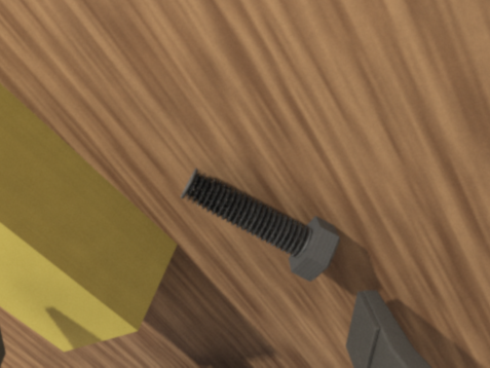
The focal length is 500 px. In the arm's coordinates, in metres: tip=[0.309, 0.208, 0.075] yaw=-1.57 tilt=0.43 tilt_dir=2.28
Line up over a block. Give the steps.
Block: pixel (8, 196)
Where the gripper would land: (208, 248)
Error right in the image ~ -0.050 m
Error up in the image ~ 0.035 m
Image right, in the arm's axes = (cos(yaw), sin(yaw)) = (cos(-1.57), sin(-1.57)) = (0.001, -1.000)
Image up, in the arm's axes = (-sin(yaw), cos(yaw)) = (1.000, 0.001)
Move = error right * image right + error up * image up = -0.050 * (0.001, -1.000) + 0.035 * (1.000, 0.001) = (0.035, 0.050) m
New position = tip + move = (0.309, 0.208) + (0.035, 0.050) = (0.344, 0.258) m
Length of the move = sqrt(0.035**2 + 0.050**2) = 0.061 m
Lined up before moving (within 0.02 m)? 0.061 >= 0.02, so no
